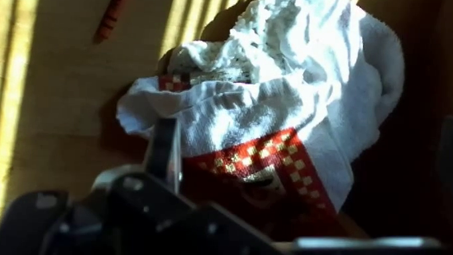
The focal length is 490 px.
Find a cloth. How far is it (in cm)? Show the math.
Position in the image: (281, 94)
Opposite edges: (212, 174), (354, 5)
Size in pixels = √((354 - 212)² + (174 - 5)²) = 221 px
Actual size ≈ 17.6 cm
Distance from the camera = focal length × actual size / size in pixels = 490 × 17.6 / 221 = 39.0 cm
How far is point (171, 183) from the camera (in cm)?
13.0
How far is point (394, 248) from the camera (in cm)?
9.7
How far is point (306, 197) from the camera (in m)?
0.375
